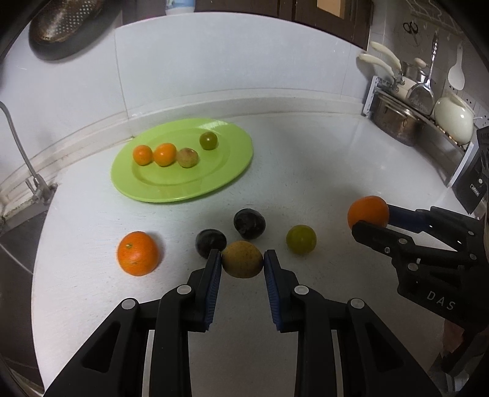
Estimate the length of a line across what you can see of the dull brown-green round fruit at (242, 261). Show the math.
True size ≈ 2.4 cm
Edge pixels: (242, 241), (242, 278)
Size in pixels = 278 - 241 = 37 px
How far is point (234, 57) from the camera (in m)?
0.292
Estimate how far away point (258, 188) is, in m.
0.233
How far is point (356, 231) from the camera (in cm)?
13.1
